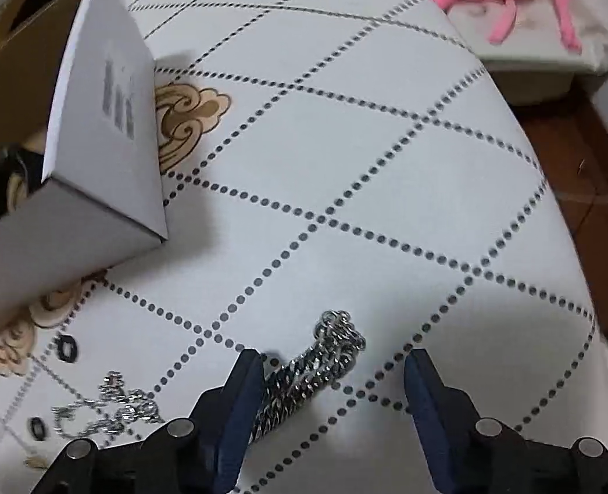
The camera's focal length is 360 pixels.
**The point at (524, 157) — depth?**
about 13.7 cm

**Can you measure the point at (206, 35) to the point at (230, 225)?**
about 12.6 cm

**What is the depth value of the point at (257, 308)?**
about 13.9 cm

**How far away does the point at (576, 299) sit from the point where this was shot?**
about 11.8 cm

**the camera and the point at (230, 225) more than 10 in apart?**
no

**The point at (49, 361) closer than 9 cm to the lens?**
no

